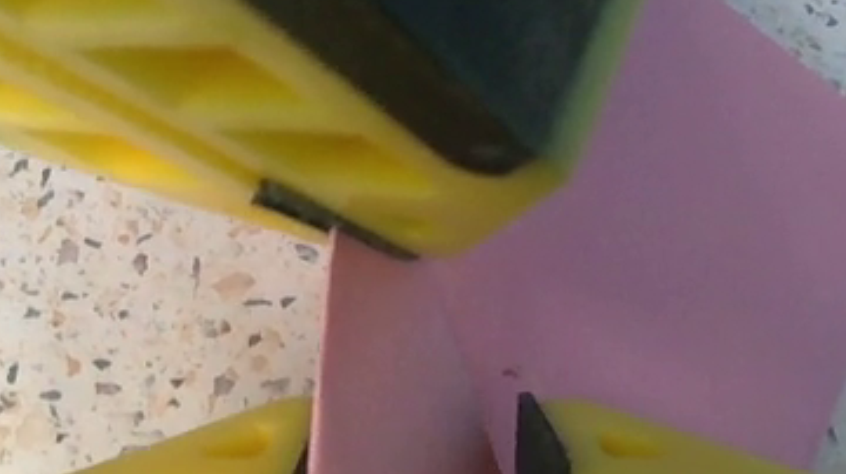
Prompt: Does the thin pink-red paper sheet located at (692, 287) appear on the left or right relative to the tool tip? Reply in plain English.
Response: Relative to the end effector, the thin pink-red paper sheet located at (692, 287) falls on the right.

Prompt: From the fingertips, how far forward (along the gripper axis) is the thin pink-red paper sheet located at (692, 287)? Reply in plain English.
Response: To be level with the thin pink-red paper sheet located at (692, 287), the gripper must still advance 43 millimeters.

